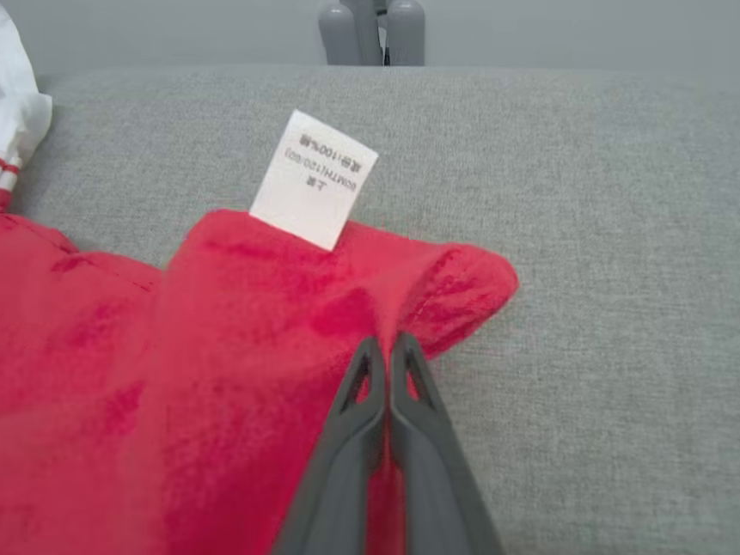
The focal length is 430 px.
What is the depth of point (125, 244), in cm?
17.2
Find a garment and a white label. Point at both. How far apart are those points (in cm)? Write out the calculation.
Garment: pixel (82, 393), depth ≈ 12.3 cm
White label: pixel (322, 163), depth ≈ 11.6 cm
Gap in the image plane ≈ 9.7 cm
Depth gap = 12.3 − 11.6 = 0.7 cm
Straight-line distance = √(gap in the image plane² + depth gap²) = √(9.7² + 0.7²) = 9.7 cm
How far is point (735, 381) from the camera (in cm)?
13.1
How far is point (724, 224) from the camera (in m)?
0.161
